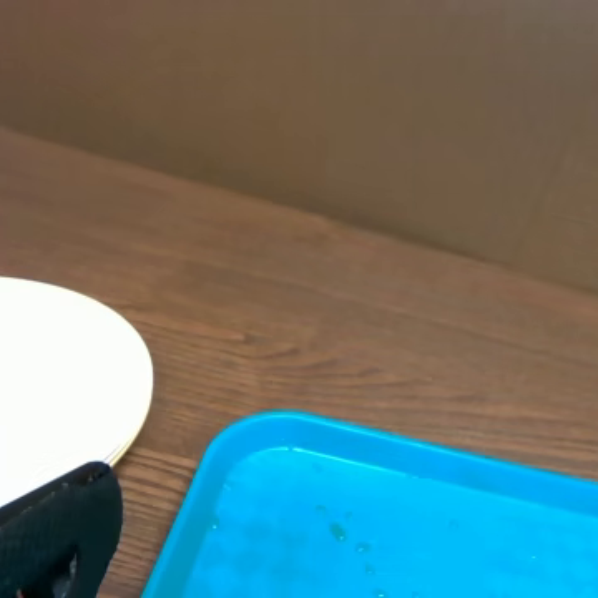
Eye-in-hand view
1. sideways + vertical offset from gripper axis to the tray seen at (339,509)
2.2 cm to the left and 15.1 cm down.
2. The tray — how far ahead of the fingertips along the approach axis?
About 13.6 cm.
